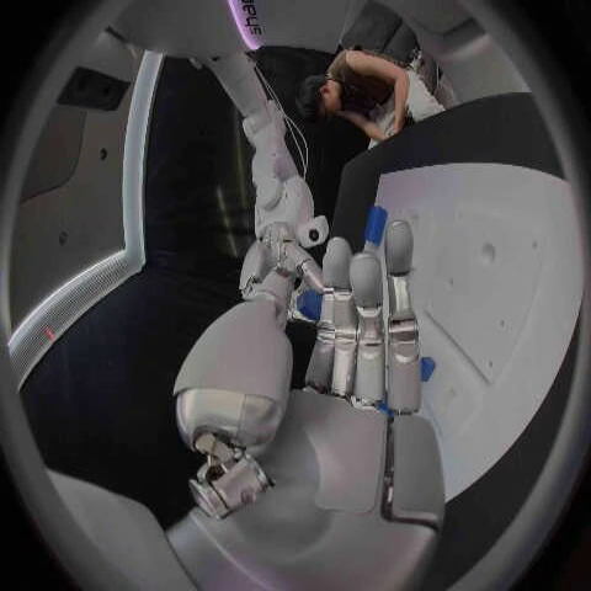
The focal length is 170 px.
| additional distance the surface at column 176, row 213 beyond the surface at column 227, row 124 | 340 millimetres |
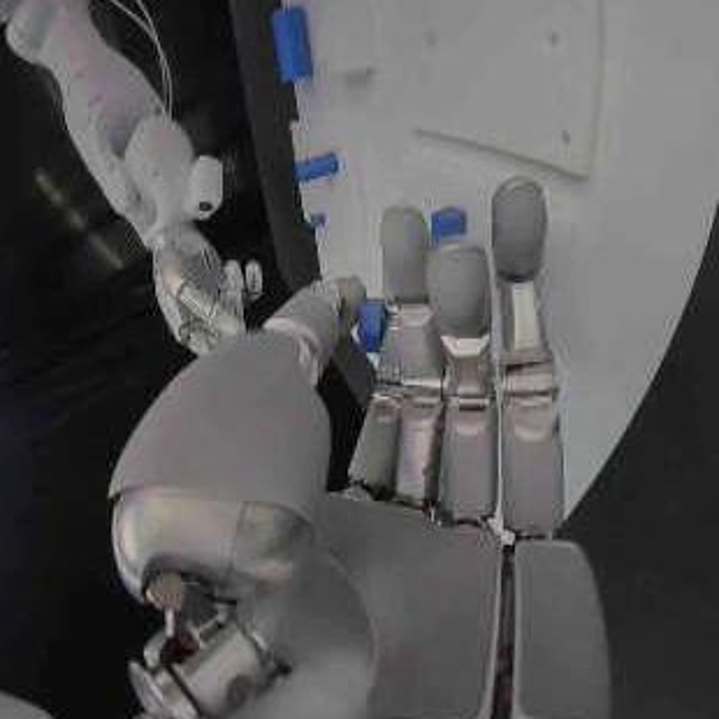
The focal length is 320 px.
| additional distance the surface at column 68, row 228 beyond the surface at column 277, row 154 | 389 millimetres |
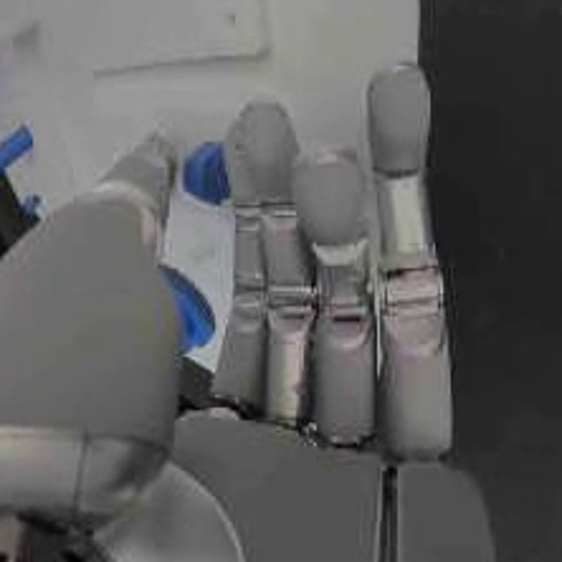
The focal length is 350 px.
| additional distance the surface at column 72, row 67 beyond the surface at column 489, row 181 | 44 millimetres |
